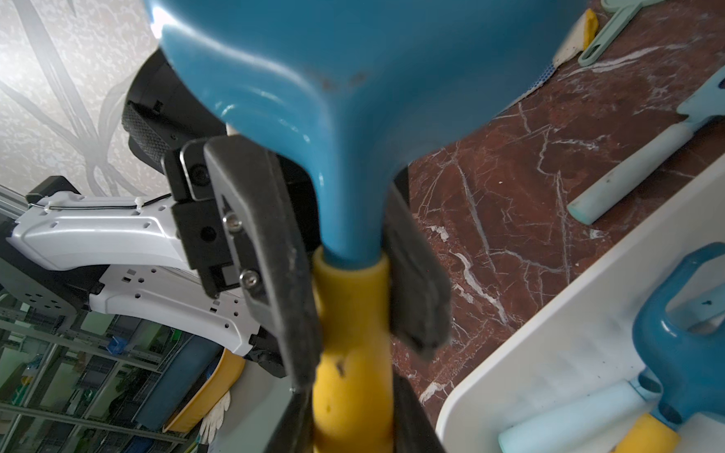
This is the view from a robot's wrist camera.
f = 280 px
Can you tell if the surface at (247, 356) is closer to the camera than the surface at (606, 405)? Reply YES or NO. NO.
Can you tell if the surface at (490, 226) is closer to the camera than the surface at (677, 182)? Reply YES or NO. NO.
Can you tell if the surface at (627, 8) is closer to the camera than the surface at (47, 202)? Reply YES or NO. NO.
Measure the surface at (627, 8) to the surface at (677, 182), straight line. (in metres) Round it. My estimate is 0.27 m.
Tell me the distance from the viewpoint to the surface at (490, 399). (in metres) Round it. It's about 0.22 m away.
